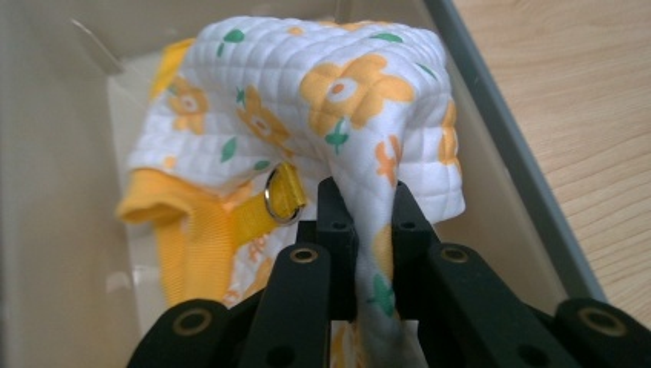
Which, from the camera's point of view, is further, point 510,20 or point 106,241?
point 510,20

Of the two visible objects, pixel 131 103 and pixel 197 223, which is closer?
pixel 197 223

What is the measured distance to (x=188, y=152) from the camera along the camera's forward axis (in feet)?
0.55

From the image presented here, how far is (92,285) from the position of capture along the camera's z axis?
150 mm

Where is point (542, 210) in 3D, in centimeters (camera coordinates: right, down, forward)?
(7.9, 1.0, 12.1)

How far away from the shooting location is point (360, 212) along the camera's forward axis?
8.4cm

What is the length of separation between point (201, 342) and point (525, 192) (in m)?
0.12

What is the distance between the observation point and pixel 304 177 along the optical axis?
0.484ft

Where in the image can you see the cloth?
[323,92]

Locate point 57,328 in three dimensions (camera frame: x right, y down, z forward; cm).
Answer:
(-10.1, 5.4, 12.4)

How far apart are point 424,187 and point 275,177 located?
0.08 m

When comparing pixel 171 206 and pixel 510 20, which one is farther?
pixel 510 20

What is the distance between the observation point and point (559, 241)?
11.7cm

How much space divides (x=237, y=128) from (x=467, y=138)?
0.10 meters

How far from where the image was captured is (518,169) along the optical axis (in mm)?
127

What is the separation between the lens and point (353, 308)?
0.273 ft

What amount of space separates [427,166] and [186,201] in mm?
118

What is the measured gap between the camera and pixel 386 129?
0.09 meters
